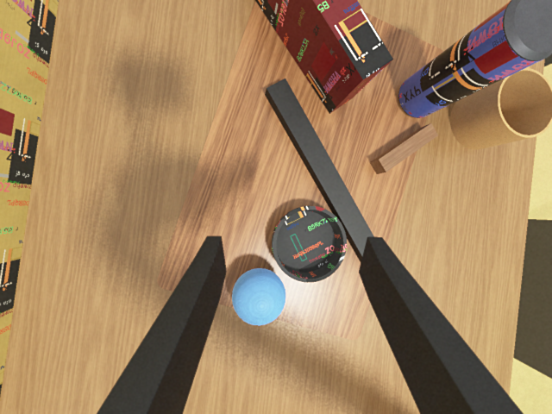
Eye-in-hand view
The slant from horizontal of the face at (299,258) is 0 degrees.
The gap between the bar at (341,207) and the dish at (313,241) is 0.5cm.
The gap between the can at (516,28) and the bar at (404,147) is 1.2cm.
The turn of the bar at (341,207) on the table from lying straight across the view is 59 degrees.
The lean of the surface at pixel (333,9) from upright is 90 degrees.
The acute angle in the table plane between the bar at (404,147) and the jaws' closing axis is 34 degrees.
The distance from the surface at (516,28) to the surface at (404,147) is 13.1cm.
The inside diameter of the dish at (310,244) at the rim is 7.7cm.
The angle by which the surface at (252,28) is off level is 1 degree.
